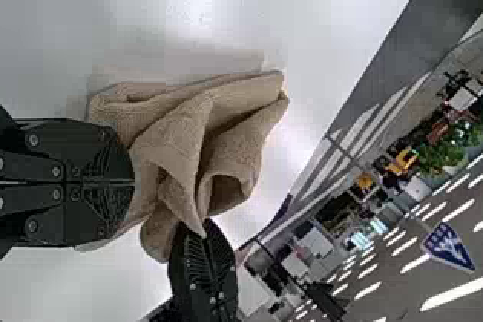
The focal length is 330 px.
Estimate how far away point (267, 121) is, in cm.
33.8
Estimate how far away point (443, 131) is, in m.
8.898
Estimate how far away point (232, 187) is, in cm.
33.1
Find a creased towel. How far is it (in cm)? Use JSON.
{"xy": [192, 128], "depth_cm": 24.9}
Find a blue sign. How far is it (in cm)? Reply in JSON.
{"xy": [442, 246], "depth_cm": 302.1}
